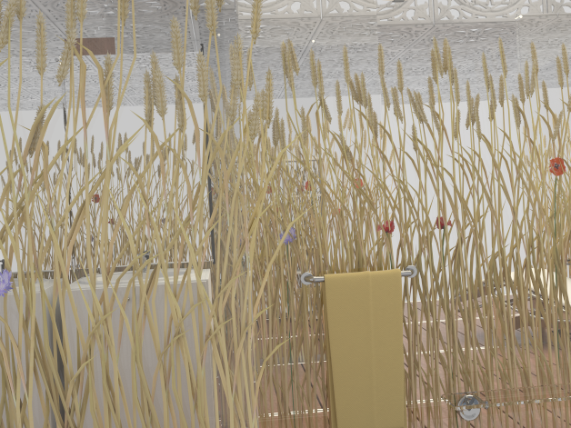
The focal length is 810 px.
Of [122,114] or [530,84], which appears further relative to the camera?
[530,84]

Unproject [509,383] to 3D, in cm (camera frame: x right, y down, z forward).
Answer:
(86, 65, 306)

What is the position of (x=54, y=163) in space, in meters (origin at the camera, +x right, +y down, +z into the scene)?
(-0.48, -0.11, 1.69)

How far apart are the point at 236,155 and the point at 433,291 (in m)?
1.53

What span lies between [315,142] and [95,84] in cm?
139

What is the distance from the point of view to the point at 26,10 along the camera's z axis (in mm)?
1681

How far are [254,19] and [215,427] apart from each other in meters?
0.89

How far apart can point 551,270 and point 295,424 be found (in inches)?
44.7

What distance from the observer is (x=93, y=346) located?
170 centimetres

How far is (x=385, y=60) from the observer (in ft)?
9.84

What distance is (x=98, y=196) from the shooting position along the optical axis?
170cm

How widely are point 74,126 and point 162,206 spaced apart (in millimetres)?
245

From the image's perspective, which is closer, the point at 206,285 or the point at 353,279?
the point at 206,285

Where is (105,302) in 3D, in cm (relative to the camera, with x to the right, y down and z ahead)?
(-38, 18, 170)

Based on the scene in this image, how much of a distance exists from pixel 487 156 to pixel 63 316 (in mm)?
1869

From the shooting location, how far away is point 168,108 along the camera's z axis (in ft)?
5.59

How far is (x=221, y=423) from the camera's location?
5.67 feet

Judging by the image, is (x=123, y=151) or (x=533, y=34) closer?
(x=123, y=151)

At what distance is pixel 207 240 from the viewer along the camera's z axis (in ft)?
5.64

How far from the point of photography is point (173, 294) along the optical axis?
67.5 inches

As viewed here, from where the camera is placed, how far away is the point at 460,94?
9.93 ft
